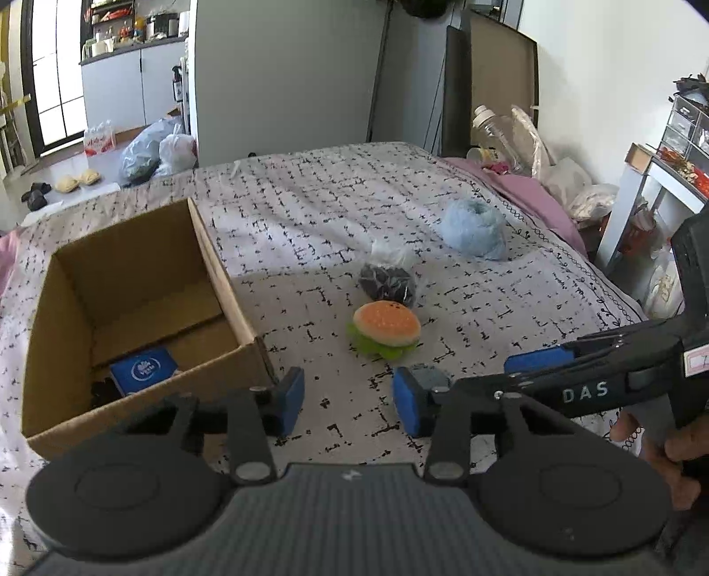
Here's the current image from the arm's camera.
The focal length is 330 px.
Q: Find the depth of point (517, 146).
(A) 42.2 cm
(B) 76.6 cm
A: B
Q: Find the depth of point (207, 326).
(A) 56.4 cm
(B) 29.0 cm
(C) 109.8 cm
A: B
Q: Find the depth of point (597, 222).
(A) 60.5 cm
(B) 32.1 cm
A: A
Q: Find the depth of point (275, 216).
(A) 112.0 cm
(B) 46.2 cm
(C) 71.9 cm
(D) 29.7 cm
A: B
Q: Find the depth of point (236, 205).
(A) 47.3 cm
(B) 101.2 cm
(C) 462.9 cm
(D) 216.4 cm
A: A
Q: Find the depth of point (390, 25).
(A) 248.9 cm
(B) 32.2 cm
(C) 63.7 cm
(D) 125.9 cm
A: D
